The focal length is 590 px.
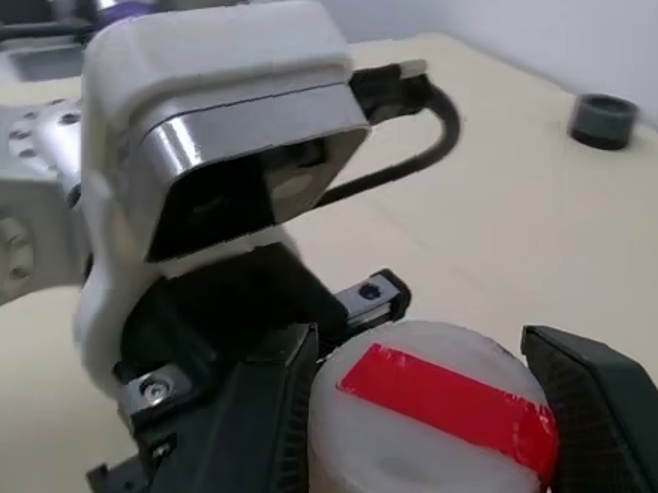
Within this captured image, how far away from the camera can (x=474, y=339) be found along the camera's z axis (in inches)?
3.60

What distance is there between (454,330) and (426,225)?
347 mm

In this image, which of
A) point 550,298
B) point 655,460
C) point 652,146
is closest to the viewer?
point 655,460

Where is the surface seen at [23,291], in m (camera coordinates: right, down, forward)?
(-0.101, 0.015, 0.200)

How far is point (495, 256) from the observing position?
0.41 metres

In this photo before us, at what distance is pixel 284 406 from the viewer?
7.1 cm

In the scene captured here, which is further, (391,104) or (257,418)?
(391,104)

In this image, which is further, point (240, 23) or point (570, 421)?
point (240, 23)

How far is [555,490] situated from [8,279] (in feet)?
0.58

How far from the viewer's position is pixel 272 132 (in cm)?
10.4

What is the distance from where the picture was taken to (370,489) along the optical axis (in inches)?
2.99

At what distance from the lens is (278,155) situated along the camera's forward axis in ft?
0.35

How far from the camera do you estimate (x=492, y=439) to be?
0.256ft

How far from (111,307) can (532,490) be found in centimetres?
11.6

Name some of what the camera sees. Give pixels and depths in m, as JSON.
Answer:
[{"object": "white cap", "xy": [429, 453], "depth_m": 0.078}]

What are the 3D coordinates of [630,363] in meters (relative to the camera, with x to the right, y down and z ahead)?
(0.040, 0.016, 0.076)

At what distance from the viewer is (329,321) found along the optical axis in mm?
151

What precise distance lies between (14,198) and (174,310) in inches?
2.78
